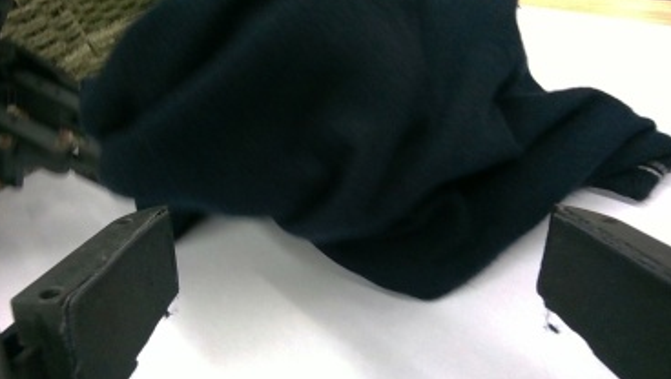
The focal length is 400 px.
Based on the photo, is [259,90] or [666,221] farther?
[666,221]

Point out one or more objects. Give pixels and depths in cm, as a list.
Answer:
- sweater (345,130): 14.8 cm

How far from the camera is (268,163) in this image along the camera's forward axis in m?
0.15

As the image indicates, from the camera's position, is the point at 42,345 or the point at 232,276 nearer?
the point at 42,345

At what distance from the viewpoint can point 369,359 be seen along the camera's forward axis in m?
0.17

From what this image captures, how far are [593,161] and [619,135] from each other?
2.2 centimetres

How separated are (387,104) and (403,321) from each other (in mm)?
99

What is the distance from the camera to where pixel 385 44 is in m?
0.14

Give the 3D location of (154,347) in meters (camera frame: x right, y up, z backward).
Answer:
(-0.090, -0.078, -0.191)

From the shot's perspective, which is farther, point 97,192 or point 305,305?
point 97,192

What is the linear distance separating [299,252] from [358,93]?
105mm

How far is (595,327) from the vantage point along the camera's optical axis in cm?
8.0

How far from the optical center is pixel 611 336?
77 millimetres

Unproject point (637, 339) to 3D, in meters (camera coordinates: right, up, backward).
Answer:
(0.053, -0.027, -0.071)

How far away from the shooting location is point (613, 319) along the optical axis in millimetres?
76

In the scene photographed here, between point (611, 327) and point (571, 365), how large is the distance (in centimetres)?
10.2

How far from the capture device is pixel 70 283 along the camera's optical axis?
6.0 centimetres

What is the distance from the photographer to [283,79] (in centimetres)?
13.9
